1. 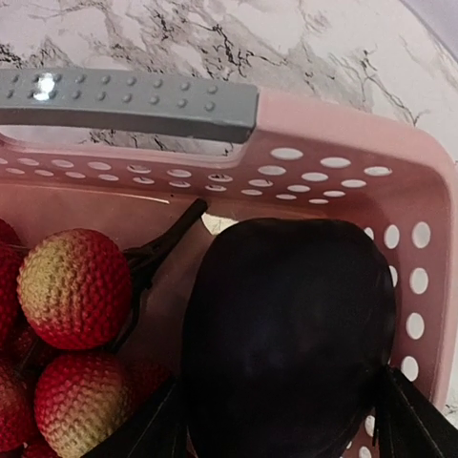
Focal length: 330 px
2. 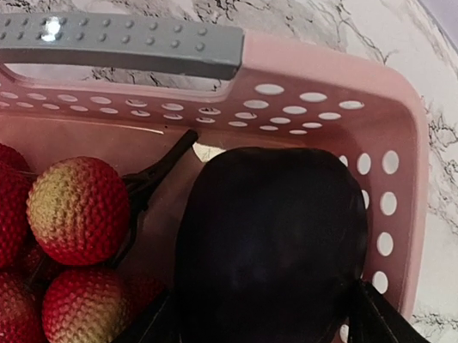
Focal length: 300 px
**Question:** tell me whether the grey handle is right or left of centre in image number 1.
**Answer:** Left

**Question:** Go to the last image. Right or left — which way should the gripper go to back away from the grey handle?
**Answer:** Right

